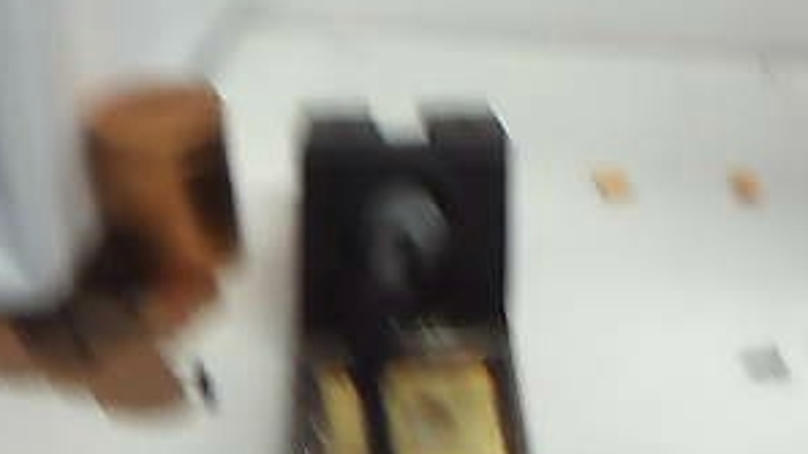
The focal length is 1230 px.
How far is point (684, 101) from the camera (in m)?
0.582
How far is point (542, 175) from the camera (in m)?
0.520
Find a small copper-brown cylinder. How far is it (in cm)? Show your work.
Position in the image: (156, 140)
Edge pixels: (150, 89), (171, 270)
Apparent size = sqrt((171 - 150)^2 + (270 - 89)^2) = 182 px
Physical size ≈ 6.4 cm
Distance from the camera = focal length * physical size / apparent size = 1230 * 6.4 / 182 = 43.3 cm
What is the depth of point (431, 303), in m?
0.399
